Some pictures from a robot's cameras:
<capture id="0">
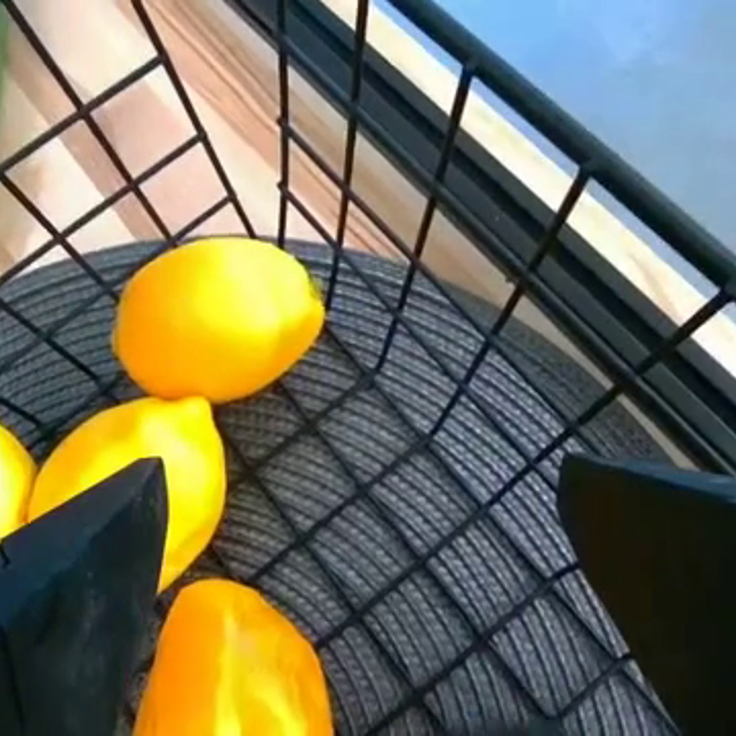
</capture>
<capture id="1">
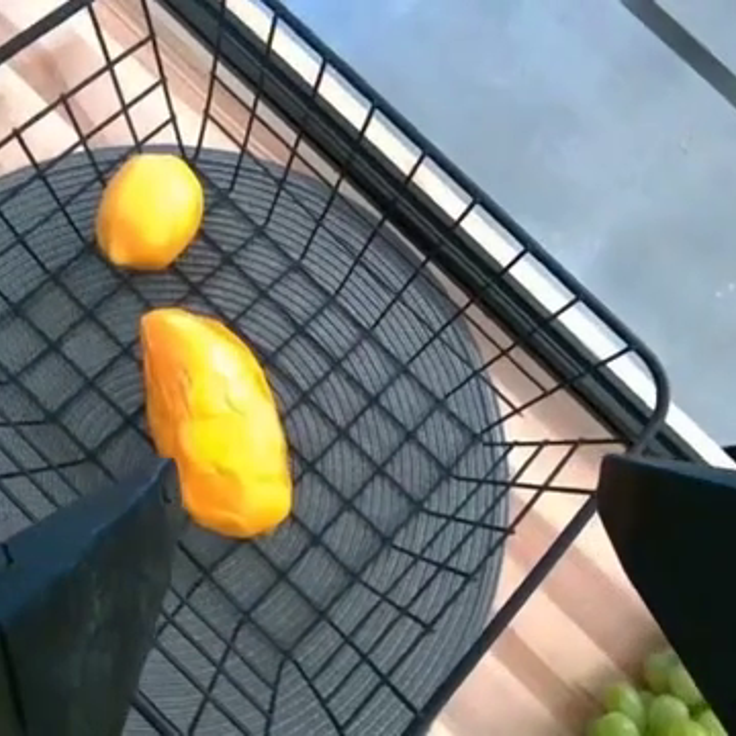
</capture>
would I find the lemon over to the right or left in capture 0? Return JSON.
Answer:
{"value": "left"}
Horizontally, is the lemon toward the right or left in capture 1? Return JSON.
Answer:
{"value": "left"}
